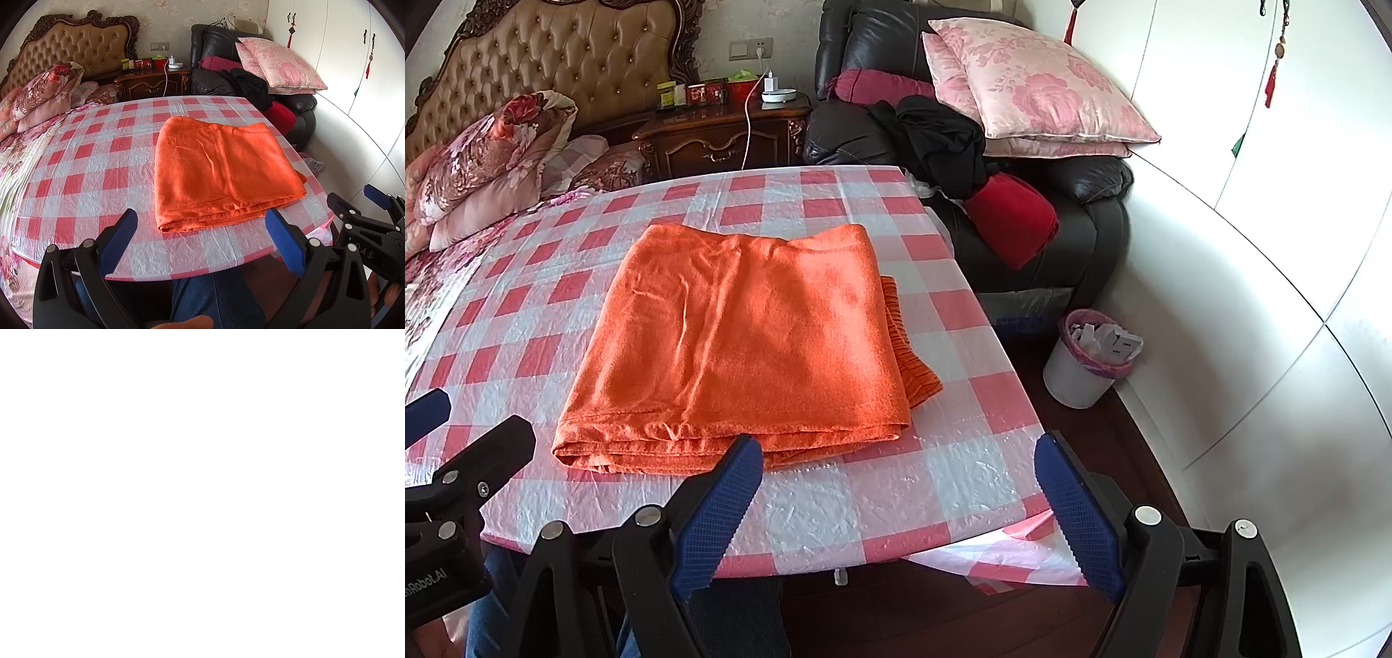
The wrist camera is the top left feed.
(1) Please estimate how far the spot at pixel (191, 282) lies from the nightstand at (152, 81). In cm, please.
Solution: 119.6 cm.
(2) Is the spot at pixel (107, 71) or the spot at pixel (149, 170) the nearer one?
Solution: The spot at pixel (149, 170).
(3) How much distance separates the camera from the red-and-white checked table at (88, 162)? In cm, please.
Solution: 31.7 cm.
(4) Need depth of the orange pants at (223, 170) from the camera. In cm, please.
Solution: 30.3 cm.
(5) Are the camera and the nightstand at (152, 81) separated by more than 200 cm?
Solution: No.
(6) Depth of the spot at pixel (191, 282) from the viewer? In cm, please.
Solution: 23.0 cm.
(7) Please report the distance between the lens and the spot at pixel (256, 57). In cm, please.
Solution: 83.8 cm.
